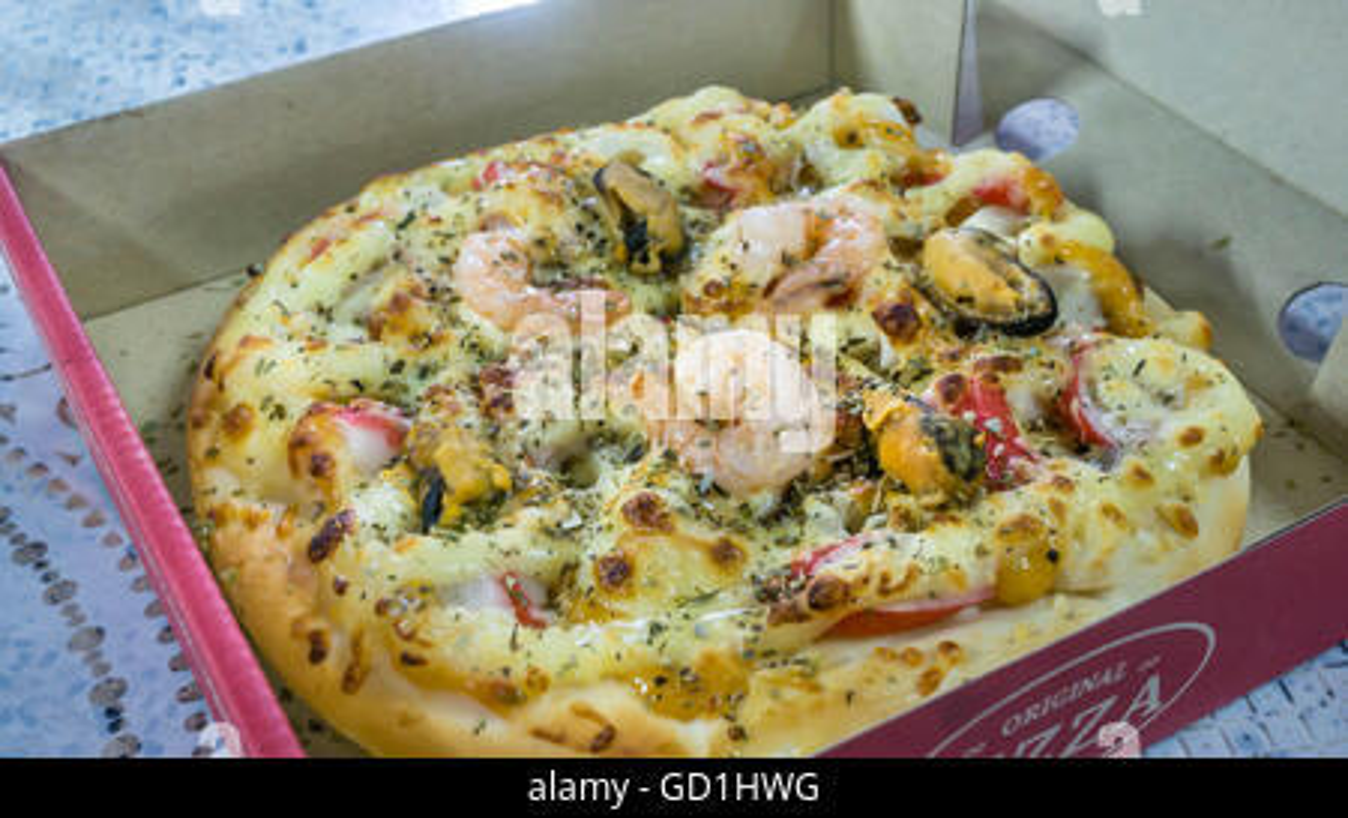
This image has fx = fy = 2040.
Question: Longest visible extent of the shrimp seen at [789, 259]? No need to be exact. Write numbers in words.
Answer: Five centimetres

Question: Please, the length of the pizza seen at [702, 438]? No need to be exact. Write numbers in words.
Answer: Twenty-two centimetres

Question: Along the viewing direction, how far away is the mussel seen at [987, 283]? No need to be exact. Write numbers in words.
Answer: Forty-five centimetres

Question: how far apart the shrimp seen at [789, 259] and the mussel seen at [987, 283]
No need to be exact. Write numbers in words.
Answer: Five centimetres

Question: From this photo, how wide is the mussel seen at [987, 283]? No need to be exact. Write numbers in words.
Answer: Two centimetres

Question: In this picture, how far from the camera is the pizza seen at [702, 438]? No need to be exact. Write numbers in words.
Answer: Forty-two centimetres

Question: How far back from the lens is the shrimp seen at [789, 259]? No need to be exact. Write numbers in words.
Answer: Forty-seven centimetres

